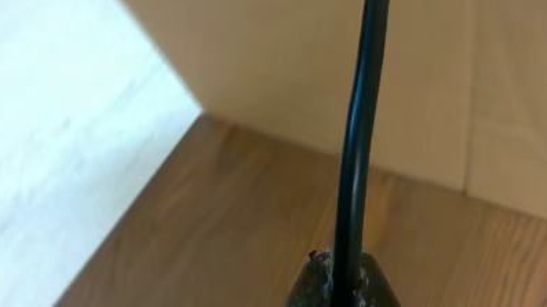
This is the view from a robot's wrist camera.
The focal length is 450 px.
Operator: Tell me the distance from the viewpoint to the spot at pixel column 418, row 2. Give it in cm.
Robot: About 30.8cm
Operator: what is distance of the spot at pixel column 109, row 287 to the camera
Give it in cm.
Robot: About 59.2cm
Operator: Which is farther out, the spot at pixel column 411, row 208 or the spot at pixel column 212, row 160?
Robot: The spot at pixel column 212, row 160
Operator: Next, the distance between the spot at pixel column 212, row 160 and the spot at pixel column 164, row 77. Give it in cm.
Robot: About 13.3cm
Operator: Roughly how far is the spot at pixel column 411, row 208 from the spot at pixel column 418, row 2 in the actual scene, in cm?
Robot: About 28.6cm
